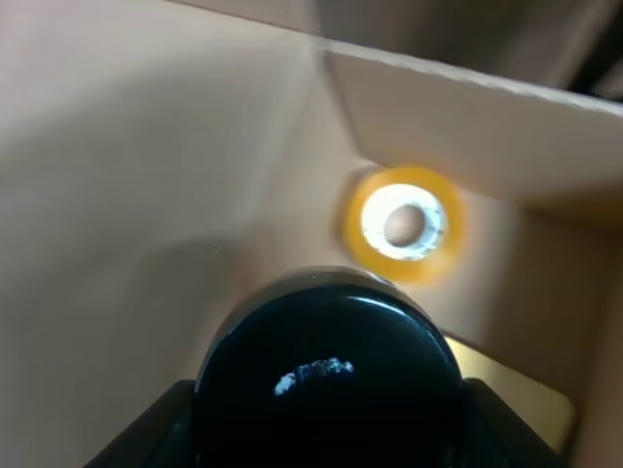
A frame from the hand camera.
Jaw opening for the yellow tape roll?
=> 5.8 cm
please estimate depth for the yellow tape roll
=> 24.9 cm
